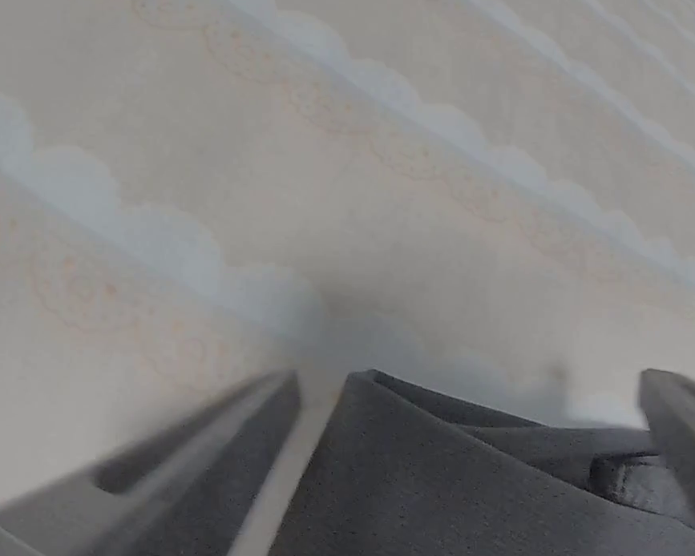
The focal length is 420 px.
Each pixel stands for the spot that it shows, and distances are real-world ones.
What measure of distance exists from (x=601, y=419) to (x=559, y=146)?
106 mm

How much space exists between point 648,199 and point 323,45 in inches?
6.19

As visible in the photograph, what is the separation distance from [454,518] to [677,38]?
0.349 m

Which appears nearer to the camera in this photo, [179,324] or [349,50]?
[179,324]

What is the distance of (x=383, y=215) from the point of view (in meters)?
0.118

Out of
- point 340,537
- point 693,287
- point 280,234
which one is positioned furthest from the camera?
point 693,287

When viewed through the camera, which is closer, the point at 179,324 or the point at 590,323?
the point at 179,324

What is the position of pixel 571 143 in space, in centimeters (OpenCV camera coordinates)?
(9.1, -5.4, 14.8)

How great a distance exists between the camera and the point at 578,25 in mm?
170

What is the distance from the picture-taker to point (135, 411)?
93 millimetres

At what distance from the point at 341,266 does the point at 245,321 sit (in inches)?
1.10

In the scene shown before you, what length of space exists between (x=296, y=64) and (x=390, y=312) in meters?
0.079

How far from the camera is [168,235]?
0.334 ft

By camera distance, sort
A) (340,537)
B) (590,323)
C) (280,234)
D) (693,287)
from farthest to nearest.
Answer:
1. (693,287)
2. (590,323)
3. (280,234)
4. (340,537)

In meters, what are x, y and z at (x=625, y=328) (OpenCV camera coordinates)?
(0.102, 0.024, 0.136)

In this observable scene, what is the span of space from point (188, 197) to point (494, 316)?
0.299 ft

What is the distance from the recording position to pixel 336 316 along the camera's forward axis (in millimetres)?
110

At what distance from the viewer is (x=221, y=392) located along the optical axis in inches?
3.95

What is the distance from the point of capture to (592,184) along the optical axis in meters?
0.146

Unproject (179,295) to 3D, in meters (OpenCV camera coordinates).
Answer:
(-0.040, 0.005, 0.100)

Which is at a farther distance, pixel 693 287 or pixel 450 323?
pixel 693 287

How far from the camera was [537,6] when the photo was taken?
0.163 metres

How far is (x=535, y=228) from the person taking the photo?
133 mm
